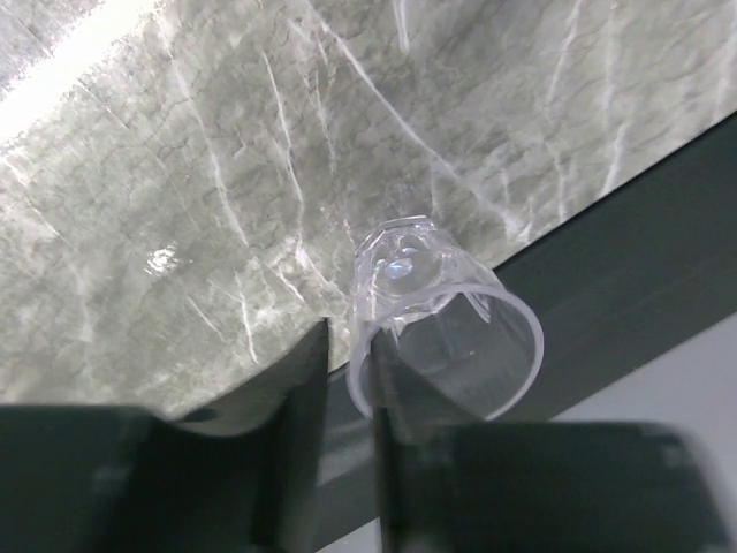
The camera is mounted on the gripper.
1. which is nearer, the spot at pixel 399,401 or the spot at pixel 615,250
The spot at pixel 399,401.
2. Depth reading at the spot at pixel 141,288 in inches?
8 inches.
3. If you stretched a string from the spot at pixel 615,250 straight to the spot at pixel 519,270, how long would it be in inches?
2 inches.
